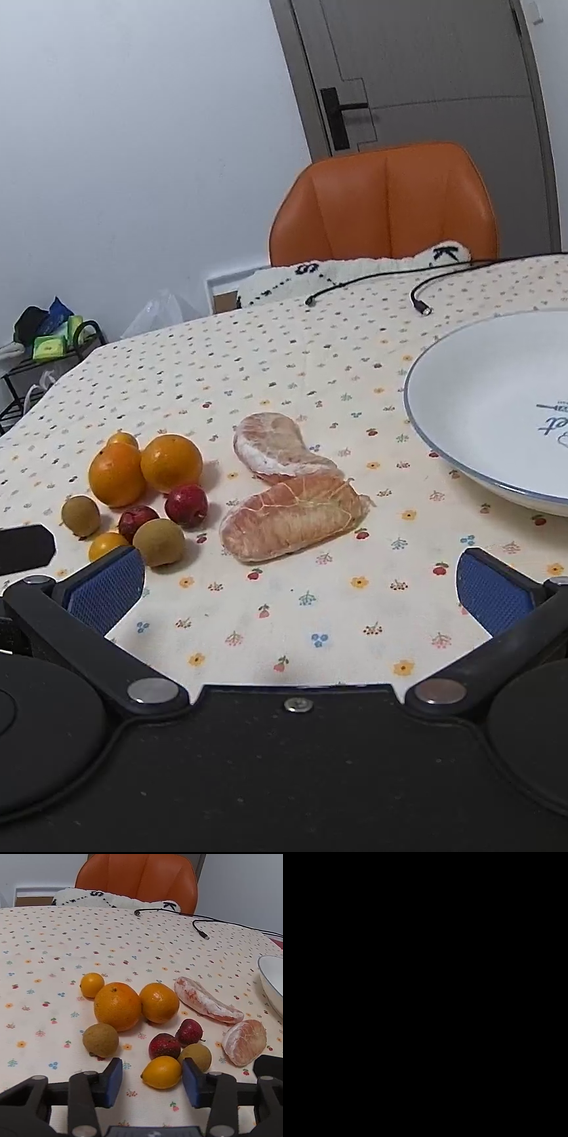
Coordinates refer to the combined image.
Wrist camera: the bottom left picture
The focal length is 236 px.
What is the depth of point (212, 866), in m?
1.489
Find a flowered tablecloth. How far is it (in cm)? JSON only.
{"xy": [14, 973], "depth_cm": 23.1}
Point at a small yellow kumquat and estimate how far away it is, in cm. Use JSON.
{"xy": [161, 1072], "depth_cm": 15.9}
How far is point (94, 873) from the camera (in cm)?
76.7
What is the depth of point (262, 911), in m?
1.150
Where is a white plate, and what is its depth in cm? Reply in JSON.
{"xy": [276, 998], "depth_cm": 26.5}
